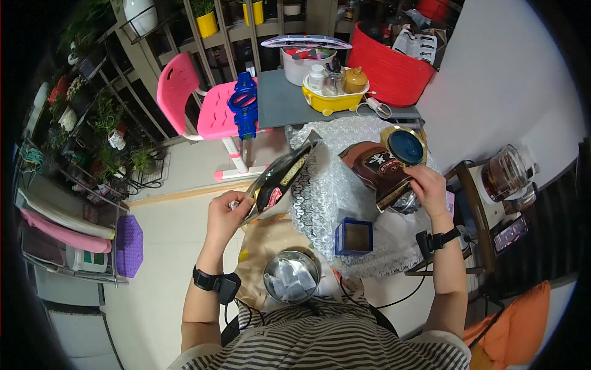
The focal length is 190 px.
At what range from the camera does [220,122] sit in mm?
756

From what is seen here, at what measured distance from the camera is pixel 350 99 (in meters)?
0.637

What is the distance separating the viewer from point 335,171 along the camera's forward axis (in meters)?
0.588

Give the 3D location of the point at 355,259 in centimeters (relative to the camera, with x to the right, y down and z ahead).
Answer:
(14.4, 19.9, 47.3)

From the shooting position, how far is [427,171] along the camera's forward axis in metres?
0.345

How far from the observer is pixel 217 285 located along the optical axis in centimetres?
30.1

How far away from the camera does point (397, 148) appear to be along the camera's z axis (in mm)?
582

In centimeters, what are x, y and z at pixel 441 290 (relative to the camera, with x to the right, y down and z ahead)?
(29.3, 22.0, 27.6)

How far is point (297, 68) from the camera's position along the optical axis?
661 mm

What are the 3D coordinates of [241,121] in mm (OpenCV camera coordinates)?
(-237, -253, 685)

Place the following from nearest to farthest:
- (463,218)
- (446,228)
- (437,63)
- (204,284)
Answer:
(204,284), (446,228), (437,63), (463,218)

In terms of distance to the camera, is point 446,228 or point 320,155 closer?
point 446,228

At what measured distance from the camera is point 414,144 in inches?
23.21

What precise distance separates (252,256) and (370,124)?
622 millimetres

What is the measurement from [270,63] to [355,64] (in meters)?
1.378

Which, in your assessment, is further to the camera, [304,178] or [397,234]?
[304,178]

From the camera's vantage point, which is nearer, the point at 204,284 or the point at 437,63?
the point at 204,284

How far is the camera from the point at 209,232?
12.07 inches

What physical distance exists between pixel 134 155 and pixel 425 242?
5.061 ft

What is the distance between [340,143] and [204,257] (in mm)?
532

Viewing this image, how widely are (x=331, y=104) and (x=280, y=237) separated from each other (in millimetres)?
487

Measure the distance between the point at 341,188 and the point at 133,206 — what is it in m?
1.539

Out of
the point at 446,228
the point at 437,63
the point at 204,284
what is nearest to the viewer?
the point at 204,284
